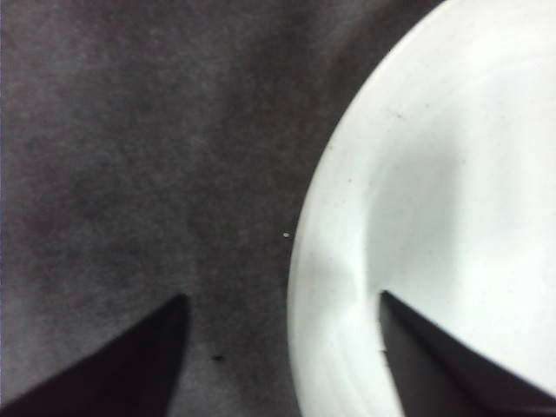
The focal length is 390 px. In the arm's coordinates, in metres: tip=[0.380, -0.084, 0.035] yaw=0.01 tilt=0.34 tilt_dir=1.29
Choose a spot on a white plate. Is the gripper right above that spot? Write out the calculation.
White plate: at (429, 208)
Going straight down, the gripper lands at: (287, 303)
Error right in the image: about 0.050 m
Error up in the image: about 0.029 m
Image right, in the arm's axes = (cos(yaw), sin(yaw)) = (cos(0.01), sin(0.01)) = (1.000, 0.010)
Image up, in the arm's axes = (-sin(yaw), cos(yaw)) = (-0.010, 1.000)
Move = error right * image right + error up * image up = 0.050 * (1.000, 0.010) + 0.029 * (-0.010, 1.000) = (0.050, 0.030) m
Target = tip + move = (0.380, -0.084) + (0.050, 0.030) = (0.430, -0.054) m
Distance to move = sqrt(0.050^2 + 0.030^2) = 0.058 m
Lined up (within 0.02 m)? 0.058 >= 0.02, so no
